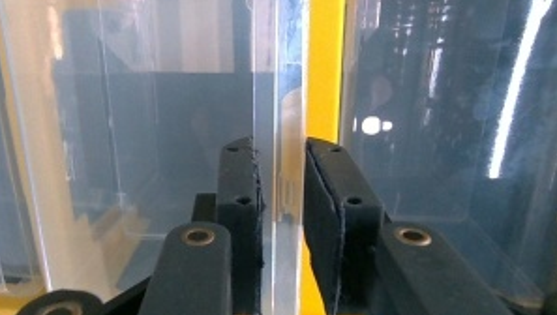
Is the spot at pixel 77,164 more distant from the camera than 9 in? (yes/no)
No.
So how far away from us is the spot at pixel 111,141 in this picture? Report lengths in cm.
I'd say 13.7 cm.
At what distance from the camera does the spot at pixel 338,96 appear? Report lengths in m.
Somewhere near 0.125 m.
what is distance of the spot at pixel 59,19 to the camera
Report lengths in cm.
10.0 cm.
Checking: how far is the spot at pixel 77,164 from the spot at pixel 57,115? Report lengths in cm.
Best guess: 1.9 cm.
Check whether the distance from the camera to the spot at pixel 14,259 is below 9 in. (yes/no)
Yes.
